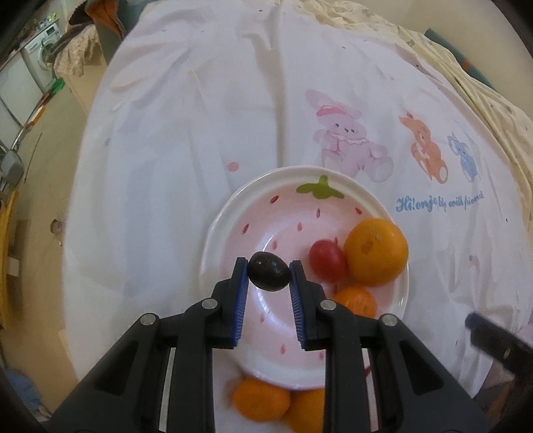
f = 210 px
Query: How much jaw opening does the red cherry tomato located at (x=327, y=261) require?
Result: Around 31 millimetres.
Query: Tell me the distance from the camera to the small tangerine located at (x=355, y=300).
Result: Around 144 millimetres.
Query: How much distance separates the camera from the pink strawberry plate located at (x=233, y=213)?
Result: Around 163 millimetres.
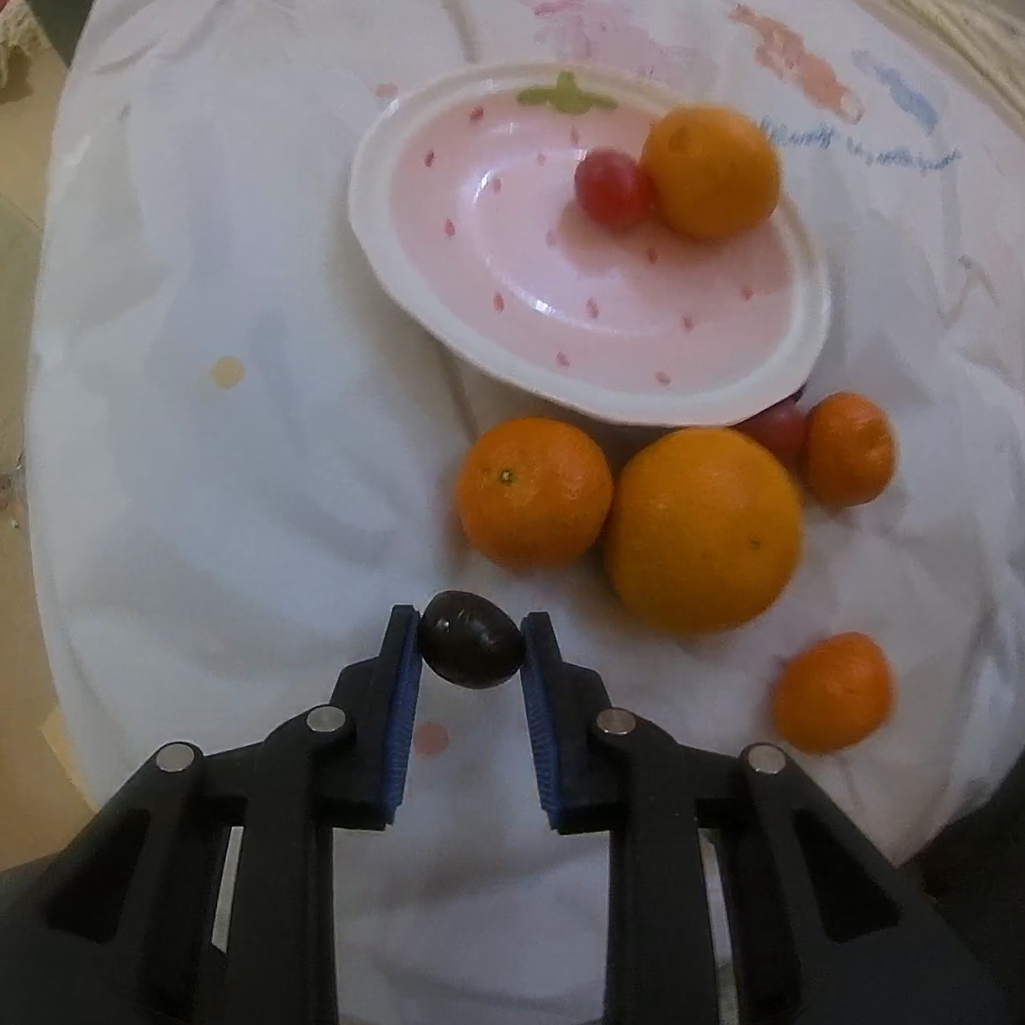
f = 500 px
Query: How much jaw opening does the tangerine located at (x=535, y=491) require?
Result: Around 42 millimetres.
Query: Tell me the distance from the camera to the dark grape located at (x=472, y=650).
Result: Around 108 millimetres.
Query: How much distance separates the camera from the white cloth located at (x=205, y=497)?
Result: Around 134 millimetres.
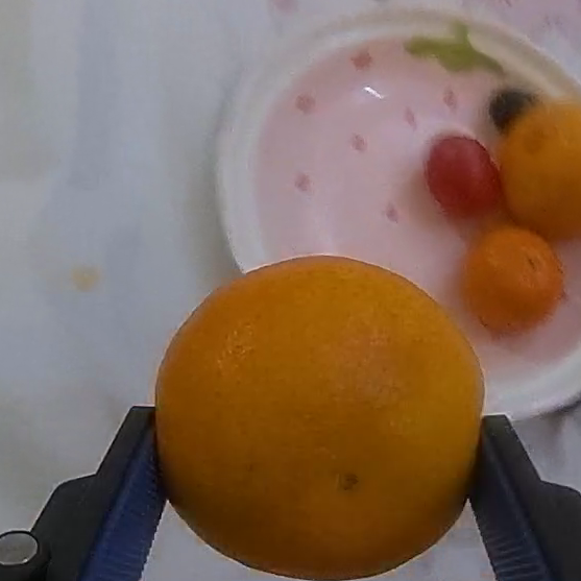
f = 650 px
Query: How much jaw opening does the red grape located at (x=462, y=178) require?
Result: Around 32 millimetres.
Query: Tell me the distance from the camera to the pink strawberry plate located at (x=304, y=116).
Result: Around 282 millimetres.
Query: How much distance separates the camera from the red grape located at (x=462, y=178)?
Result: Around 267 millimetres.
